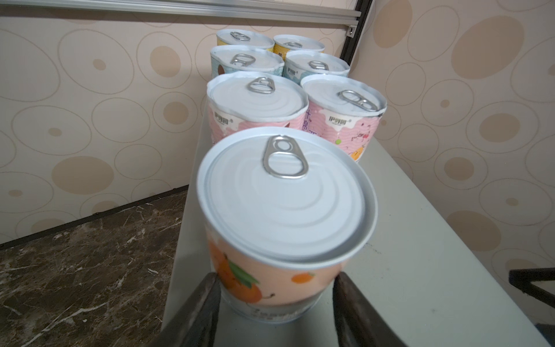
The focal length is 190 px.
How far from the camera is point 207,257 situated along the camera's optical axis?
11.8 centimetres

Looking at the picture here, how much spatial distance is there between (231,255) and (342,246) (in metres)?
0.035

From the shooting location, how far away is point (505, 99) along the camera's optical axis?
404 millimetres

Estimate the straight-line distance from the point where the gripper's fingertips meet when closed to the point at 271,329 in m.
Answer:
0.023

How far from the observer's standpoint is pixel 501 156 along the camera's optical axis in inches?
17.00

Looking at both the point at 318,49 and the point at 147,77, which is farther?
the point at 147,77

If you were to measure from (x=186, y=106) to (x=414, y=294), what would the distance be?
53.5cm

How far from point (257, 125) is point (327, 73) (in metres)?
0.122

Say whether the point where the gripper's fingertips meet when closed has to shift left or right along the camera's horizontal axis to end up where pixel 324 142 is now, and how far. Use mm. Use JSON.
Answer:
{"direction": "right", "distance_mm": 27}

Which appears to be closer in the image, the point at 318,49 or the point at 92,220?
the point at 318,49

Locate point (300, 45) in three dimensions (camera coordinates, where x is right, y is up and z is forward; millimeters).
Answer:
(36, 167, 271)

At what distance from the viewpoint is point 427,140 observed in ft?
1.767

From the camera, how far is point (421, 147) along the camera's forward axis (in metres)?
0.557

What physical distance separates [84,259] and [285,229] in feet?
1.885

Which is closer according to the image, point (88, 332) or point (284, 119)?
point (284, 119)

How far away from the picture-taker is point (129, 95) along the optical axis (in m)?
0.414

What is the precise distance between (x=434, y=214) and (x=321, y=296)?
0.128 meters

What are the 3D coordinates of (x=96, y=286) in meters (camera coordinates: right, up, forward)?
(-0.361, -0.215, 0.392)

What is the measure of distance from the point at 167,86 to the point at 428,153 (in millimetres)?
699

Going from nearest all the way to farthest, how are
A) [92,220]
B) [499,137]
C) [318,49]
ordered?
[318,49] < [499,137] < [92,220]

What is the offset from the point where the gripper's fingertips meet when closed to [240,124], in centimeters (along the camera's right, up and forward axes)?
(-2.1, 7.9, 2.8)

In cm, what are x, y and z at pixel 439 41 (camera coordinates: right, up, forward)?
(39.5, 29.6, 46.5)

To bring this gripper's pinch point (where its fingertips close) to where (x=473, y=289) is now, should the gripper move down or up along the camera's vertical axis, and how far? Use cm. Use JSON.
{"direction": "down", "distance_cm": 1.9}

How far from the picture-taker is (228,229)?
61 mm

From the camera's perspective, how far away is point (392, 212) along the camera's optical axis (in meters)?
0.163

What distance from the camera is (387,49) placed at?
56.3cm

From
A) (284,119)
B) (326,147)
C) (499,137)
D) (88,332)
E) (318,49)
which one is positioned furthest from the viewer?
(499,137)
